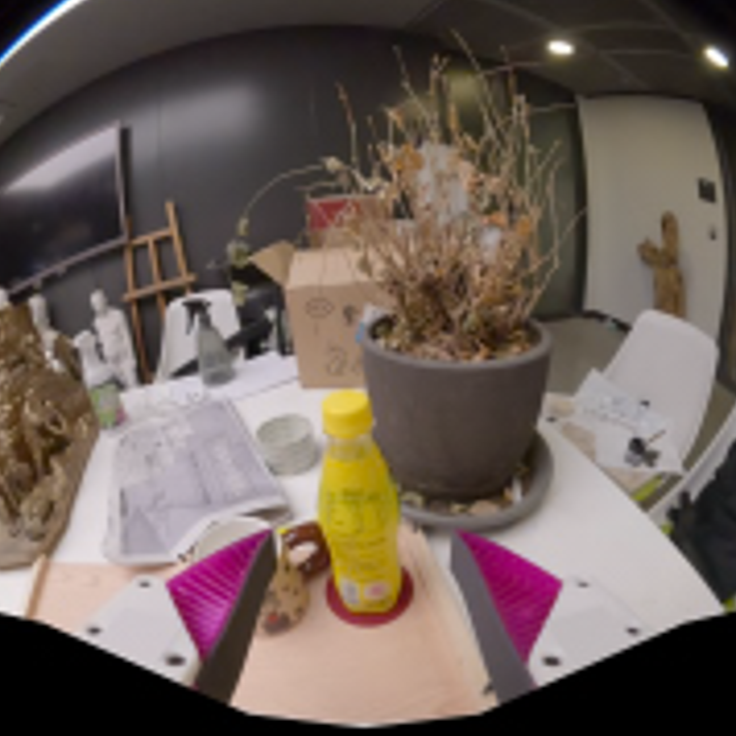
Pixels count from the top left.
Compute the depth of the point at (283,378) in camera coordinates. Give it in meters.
~0.811 meters.
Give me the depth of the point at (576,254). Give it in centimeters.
~326.8 centimeters.
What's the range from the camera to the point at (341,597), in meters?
~0.295 meters.
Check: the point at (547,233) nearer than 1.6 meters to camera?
No.
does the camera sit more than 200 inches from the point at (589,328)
No.
